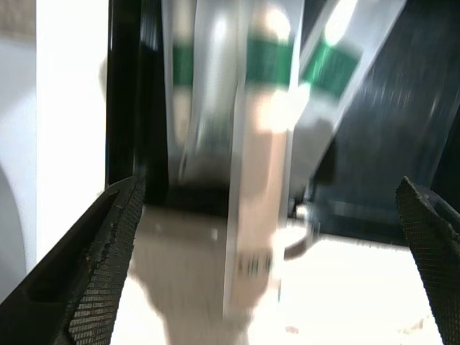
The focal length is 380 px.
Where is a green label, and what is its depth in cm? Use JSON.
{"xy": [330, 69], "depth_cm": 21.1}
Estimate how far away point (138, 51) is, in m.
0.219
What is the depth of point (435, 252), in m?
0.098
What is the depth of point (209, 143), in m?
0.220
